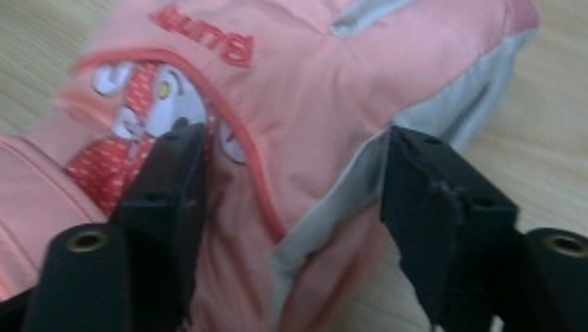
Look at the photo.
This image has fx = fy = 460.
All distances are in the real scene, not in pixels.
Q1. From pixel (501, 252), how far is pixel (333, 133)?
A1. About 3.4 centimetres apart.

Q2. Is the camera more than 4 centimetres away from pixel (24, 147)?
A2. yes

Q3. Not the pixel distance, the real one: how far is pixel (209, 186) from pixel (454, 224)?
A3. About 4.5 centimetres apart.

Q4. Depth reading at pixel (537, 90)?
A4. Roughly 19.8 centimetres from the viewpoint.

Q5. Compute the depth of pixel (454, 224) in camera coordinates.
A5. Roughly 7.2 centimetres.

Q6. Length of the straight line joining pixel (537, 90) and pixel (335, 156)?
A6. Estimated: 14.6 centimetres.

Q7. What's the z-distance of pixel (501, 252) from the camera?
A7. Estimated at 7.3 centimetres.

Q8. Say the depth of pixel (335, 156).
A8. Roughly 8.9 centimetres from the viewpoint.

